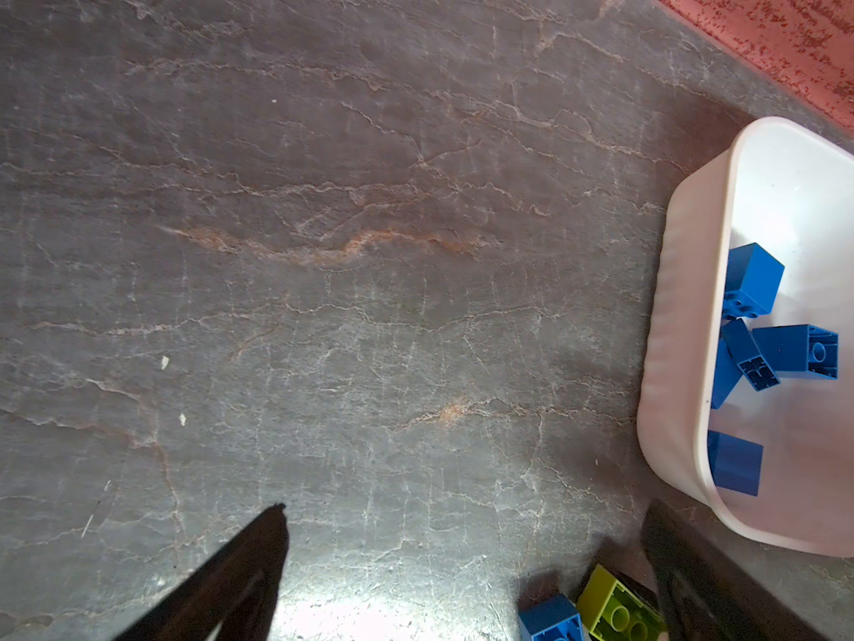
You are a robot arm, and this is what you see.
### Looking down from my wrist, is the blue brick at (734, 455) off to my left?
no

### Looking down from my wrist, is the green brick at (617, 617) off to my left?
no

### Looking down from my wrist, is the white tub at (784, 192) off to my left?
no

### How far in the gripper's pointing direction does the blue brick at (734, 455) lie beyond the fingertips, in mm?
110 mm along the approach axis.

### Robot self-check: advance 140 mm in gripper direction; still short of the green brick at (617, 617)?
no

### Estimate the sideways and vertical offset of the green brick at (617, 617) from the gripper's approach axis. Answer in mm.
Move the gripper 95 mm to the right and 167 mm down.

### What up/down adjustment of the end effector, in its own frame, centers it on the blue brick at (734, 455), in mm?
The gripper's vertical error to the blue brick at (734, 455), expressed in its own frame, is 94 mm down.

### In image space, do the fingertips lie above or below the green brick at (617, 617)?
The fingertips appear above the green brick at (617, 617) in the 2D image.

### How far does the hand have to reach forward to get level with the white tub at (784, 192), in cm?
Approx. 23.3 cm.

